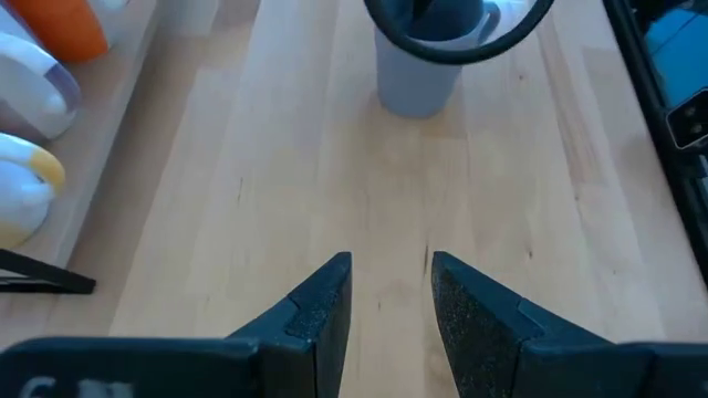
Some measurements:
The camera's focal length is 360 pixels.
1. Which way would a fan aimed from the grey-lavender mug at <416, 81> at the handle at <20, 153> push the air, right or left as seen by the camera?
left
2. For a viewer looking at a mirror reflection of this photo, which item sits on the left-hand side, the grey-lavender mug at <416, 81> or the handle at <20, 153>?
the grey-lavender mug
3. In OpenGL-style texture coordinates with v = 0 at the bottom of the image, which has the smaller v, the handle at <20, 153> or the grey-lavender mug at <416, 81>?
the handle
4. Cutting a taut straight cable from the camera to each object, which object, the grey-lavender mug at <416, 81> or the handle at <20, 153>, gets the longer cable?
the grey-lavender mug
